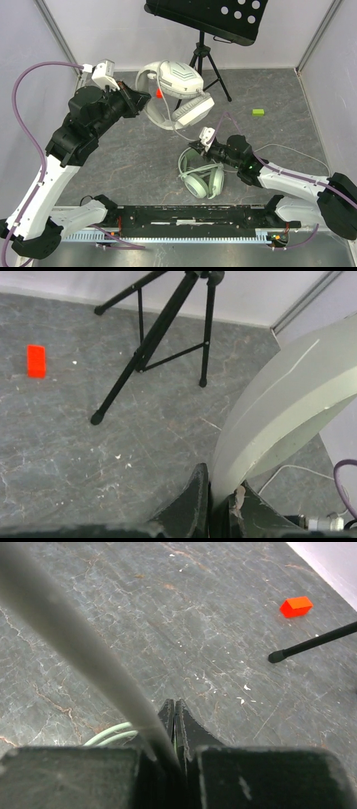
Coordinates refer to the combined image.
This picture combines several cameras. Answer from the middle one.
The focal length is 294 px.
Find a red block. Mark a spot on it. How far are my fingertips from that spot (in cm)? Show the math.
Where the fingertips would meet: at (219, 469), depth: about 14.9 cm
Red block: at (35, 360), depth: about 49.5 cm
Forward = object depth - fingertip depth = 49.5 - 14.9 = 34.6 cm
Right of the fingertips: about -31.7 cm
Down from the fingertips: about -14.2 cm
Straight-line distance = sqrt(forward^2 + right^2 + down^2) = sqrt(34.6^2 + (-31.7)^2 + (-14.2)^2) = 49.0 cm
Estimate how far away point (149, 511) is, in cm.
52.4
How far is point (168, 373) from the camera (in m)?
0.671
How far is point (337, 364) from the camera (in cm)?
7.6
